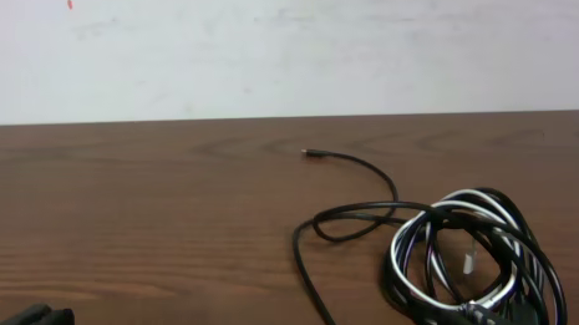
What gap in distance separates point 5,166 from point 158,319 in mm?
333

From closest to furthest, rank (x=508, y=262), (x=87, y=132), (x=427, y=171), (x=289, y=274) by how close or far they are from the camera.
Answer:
(x=508, y=262)
(x=289, y=274)
(x=427, y=171)
(x=87, y=132)

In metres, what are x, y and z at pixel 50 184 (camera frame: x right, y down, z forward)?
(-0.272, 0.025, 0.438)

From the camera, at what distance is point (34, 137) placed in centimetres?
54.1

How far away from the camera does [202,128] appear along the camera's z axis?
0.574 m

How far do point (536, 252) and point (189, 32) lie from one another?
45.9 cm

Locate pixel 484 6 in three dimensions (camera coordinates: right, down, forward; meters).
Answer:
(0.257, -0.206, 0.567)

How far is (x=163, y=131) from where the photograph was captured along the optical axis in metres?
0.564

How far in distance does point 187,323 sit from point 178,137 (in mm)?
315

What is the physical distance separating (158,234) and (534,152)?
47.1 centimetres

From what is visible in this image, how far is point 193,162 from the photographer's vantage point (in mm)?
492

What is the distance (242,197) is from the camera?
43.0cm

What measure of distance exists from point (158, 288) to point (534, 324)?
0.859 ft

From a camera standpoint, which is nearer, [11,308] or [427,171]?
[11,308]

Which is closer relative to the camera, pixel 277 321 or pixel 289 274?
pixel 277 321

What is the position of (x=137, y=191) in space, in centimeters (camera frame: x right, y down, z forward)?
(-16.8, 3.1, 43.3)

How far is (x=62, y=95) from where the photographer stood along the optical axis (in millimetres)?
560

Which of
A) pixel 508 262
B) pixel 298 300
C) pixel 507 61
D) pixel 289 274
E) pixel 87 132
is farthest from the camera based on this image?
pixel 507 61

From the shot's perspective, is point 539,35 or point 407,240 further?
point 539,35

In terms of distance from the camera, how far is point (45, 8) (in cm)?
50.7

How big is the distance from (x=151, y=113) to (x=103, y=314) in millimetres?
357

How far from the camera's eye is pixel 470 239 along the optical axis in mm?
382

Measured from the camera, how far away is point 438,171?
1.604 ft
